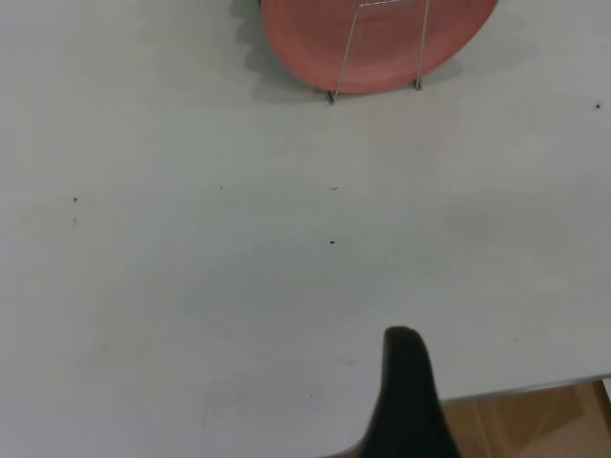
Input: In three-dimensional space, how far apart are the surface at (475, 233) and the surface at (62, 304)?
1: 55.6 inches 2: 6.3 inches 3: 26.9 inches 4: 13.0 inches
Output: 4
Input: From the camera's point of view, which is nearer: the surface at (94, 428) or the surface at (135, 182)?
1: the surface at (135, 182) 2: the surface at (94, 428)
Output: 2
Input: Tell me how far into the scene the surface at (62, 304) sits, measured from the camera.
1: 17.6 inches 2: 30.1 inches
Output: 1
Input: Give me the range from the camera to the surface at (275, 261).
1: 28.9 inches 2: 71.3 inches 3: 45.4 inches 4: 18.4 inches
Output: 4
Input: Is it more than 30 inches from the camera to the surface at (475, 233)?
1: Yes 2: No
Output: 2
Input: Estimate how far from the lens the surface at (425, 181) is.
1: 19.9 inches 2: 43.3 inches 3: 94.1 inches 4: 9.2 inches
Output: 1
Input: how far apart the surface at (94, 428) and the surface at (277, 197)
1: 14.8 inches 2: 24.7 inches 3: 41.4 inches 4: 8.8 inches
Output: 4
